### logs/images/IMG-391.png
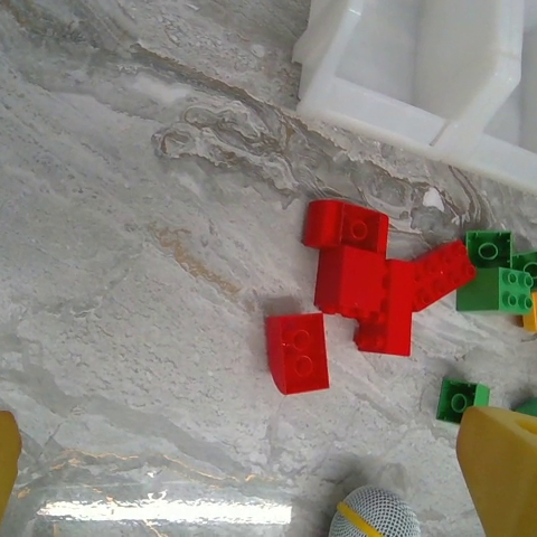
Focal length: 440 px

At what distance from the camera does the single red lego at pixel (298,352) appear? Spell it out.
two hundred seventy-three millimetres
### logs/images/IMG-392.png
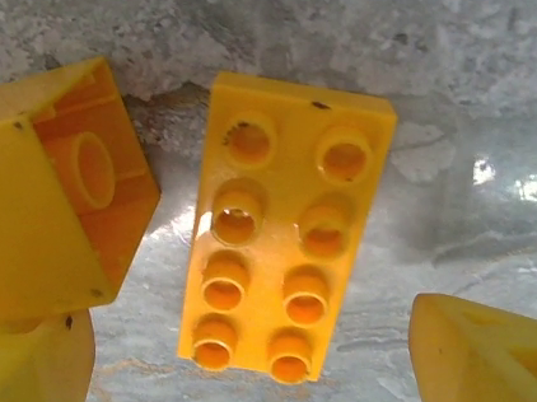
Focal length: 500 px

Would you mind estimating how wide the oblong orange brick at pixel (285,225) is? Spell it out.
thirty-one millimetres
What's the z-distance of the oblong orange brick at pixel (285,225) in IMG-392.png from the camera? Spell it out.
ninety-two millimetres
